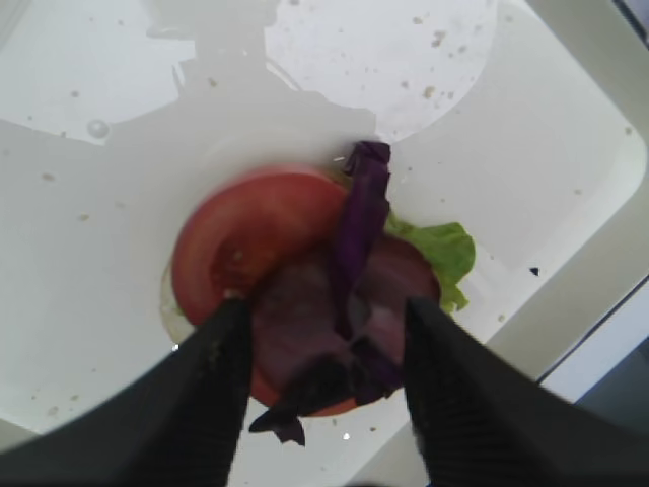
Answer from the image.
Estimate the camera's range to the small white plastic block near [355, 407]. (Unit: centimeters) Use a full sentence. I don't see any small white plastic block in this image.
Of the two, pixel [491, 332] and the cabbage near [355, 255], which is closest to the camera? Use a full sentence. Checking pixel [491, 332] against the cabbage near [355, 255], the one with less depth is the cabbage near [355, 255].
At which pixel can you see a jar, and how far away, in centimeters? I'd need a view that shows the jar, and this one doesn't.
